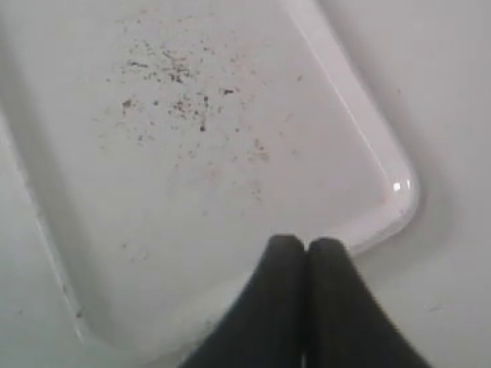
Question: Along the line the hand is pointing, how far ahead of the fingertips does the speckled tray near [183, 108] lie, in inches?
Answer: 9.6 in

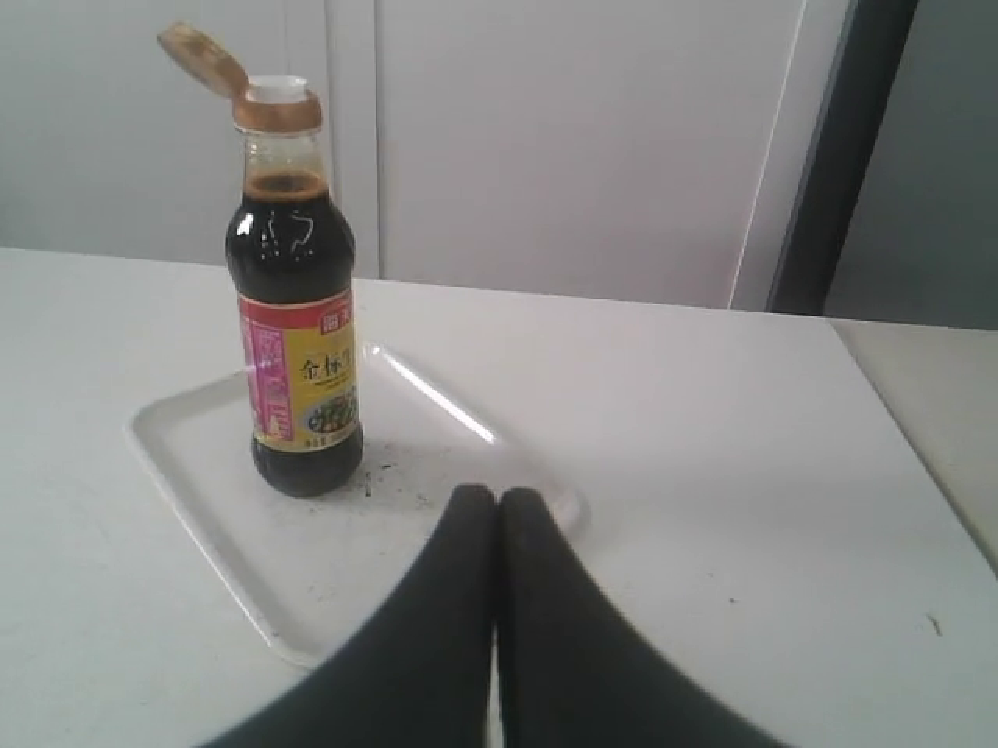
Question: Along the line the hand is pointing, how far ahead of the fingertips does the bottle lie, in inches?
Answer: 10.8 in

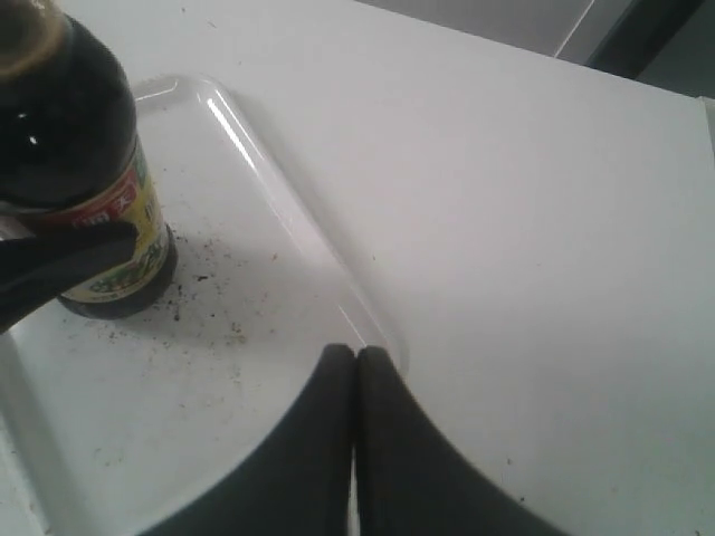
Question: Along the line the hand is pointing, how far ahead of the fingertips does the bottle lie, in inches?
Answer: 3.1 in

